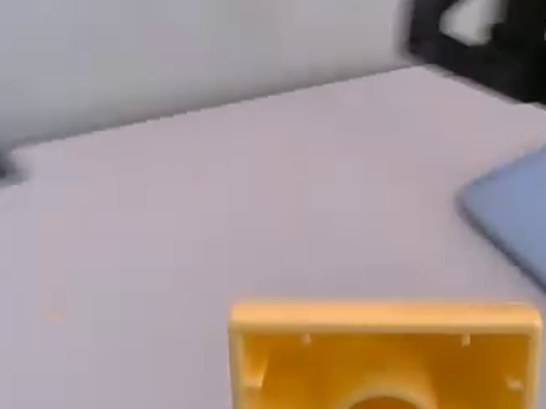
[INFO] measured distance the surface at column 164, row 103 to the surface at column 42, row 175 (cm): 14.1
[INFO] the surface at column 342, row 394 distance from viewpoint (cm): 7.5
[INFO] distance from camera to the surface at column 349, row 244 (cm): 51.4
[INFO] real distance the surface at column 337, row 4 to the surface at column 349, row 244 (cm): 25.1
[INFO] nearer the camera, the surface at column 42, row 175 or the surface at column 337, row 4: surface at column 42, row 175
